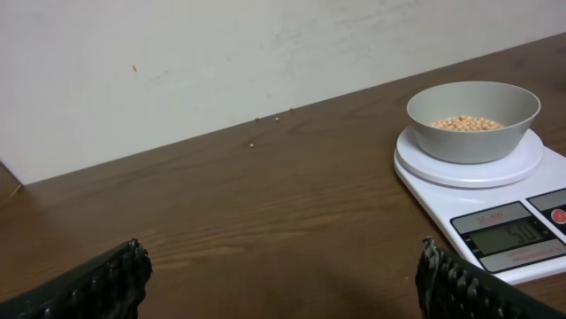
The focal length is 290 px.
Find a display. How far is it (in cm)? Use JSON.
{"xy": [508, 236], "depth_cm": 23.7}
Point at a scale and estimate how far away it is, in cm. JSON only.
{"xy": [493, 202], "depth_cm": 26.3}
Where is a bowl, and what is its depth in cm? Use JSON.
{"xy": [500, 102], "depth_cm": 31.9}
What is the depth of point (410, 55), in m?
0.59
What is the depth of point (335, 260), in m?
0.28
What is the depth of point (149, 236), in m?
0.38
